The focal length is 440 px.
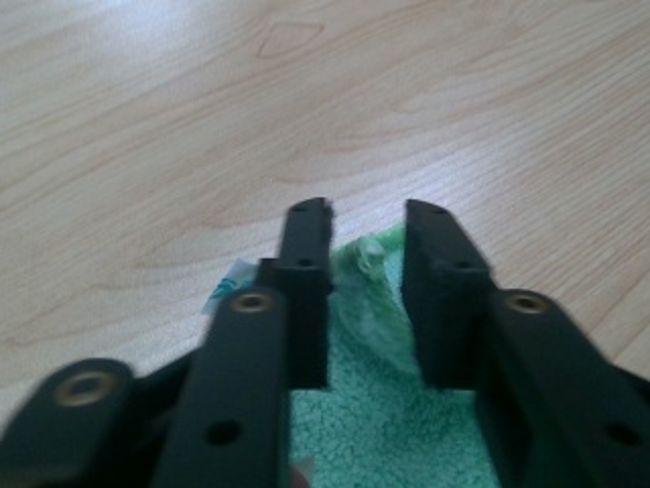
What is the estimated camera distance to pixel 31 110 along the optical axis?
15.4 cm

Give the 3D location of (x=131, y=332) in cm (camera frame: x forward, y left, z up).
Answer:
(12.8, 5.6, -2.6)

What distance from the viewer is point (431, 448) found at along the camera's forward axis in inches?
4.17

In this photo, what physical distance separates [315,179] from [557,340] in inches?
4.03

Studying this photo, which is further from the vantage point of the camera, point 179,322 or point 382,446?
point 179,322

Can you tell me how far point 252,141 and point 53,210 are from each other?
67 millimetres

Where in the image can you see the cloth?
(374, 407)

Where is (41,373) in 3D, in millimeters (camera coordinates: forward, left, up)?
(122, 78, -36)

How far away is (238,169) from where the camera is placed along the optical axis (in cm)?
15.1

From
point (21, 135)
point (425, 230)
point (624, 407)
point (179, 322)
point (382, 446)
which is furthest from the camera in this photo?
point (21, 135)

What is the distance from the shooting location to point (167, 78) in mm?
163

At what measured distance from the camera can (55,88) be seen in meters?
0.158

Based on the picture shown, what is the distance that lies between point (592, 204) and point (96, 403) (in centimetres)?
16.4

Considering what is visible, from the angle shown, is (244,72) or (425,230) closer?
(425,230)

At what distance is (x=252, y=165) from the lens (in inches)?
5.96

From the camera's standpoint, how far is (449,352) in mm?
76

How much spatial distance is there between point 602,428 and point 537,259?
106 mm

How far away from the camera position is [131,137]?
152 mm
